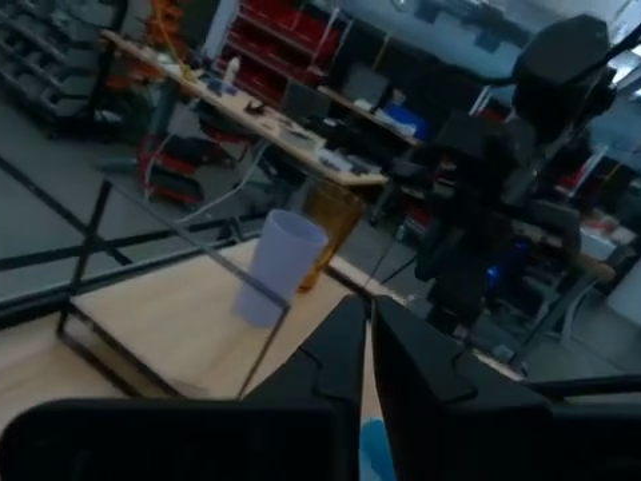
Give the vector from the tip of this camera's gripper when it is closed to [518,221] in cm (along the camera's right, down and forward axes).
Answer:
(14.9, -3.6, 23.9)

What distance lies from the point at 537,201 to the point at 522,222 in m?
0.02

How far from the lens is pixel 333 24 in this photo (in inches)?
176.43

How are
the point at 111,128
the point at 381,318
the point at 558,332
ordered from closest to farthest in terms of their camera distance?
the point at 381,318 → the point at 558,332 → the point at 111,128

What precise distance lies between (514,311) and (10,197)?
9.280ft

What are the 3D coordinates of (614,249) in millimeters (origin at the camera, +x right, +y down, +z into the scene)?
(1592, 48, 2279)

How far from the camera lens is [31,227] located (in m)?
1.97

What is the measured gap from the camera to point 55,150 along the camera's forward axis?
2711mm

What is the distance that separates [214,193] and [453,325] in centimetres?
278.3

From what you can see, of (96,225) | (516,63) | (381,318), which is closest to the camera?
(381,318)

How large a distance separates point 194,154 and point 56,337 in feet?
9.22

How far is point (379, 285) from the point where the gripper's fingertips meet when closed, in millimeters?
828

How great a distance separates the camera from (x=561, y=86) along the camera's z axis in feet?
1.04

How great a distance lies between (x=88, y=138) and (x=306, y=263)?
10.264 ft

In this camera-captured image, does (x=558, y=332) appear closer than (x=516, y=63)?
No

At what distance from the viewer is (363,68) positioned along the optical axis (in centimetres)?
452.6

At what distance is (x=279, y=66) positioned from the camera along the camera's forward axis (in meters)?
4.64

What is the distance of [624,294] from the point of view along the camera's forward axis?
4.43 m

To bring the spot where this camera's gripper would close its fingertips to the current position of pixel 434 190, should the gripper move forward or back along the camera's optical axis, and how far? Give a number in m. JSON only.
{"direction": "forward", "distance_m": 0.291}

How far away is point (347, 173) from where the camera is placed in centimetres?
221.8

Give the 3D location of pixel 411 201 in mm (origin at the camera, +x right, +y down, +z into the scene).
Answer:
(98, -42, 459)

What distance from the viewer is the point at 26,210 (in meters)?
2.06

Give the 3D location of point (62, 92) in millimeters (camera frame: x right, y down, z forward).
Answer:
(-1643, -938, 2776)

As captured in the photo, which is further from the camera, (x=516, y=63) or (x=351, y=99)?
(x=351, y=99)

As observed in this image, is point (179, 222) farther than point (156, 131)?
No

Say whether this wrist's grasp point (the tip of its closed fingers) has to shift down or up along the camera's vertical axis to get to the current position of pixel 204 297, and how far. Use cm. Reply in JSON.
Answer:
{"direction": "down", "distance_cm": 4.9}

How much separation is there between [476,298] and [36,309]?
566 millimetres
